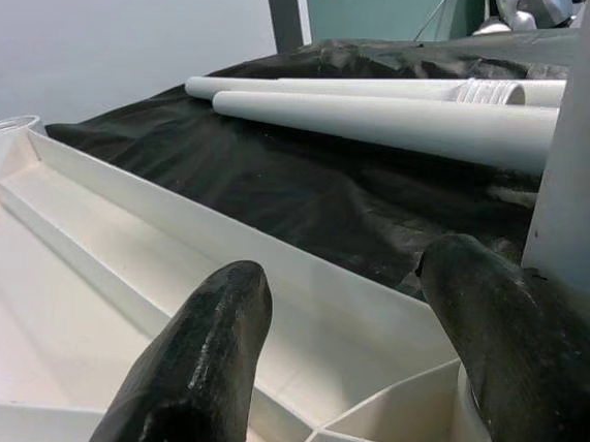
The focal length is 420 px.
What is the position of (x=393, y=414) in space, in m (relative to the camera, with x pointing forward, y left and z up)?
(0.099, -0.023, -0.046)

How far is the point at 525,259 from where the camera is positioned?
0.087m

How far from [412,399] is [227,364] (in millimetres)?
54

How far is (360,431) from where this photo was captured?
0.097 meters

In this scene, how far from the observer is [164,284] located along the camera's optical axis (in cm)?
19.4

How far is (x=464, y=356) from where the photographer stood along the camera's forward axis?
0.082 meters

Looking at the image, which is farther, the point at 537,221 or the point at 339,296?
the point at 339,296

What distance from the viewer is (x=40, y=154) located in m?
0.344

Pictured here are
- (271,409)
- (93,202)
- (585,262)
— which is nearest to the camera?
(585,262)

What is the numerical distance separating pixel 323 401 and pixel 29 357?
124 millimetres

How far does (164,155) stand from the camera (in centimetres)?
31.9

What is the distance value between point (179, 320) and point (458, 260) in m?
0.056

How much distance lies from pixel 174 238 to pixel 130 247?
0.024 meters

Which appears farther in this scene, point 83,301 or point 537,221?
point 83,301

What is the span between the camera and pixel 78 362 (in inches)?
6.51

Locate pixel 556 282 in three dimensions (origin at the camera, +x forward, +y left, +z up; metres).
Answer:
(0.077, -0.049, -0.011)

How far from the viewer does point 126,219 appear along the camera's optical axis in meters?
0.253

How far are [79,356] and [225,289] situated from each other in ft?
0.385

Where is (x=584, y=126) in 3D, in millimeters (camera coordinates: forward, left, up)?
(67, -47, 15)

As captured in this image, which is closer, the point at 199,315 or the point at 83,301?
the point at 199,315

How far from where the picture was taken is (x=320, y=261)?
147 millimetres

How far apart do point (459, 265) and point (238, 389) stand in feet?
0.163

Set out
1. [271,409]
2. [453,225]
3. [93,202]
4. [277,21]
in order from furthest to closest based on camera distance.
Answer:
[277,21] → [93,202] → [453,225] → [271,409]
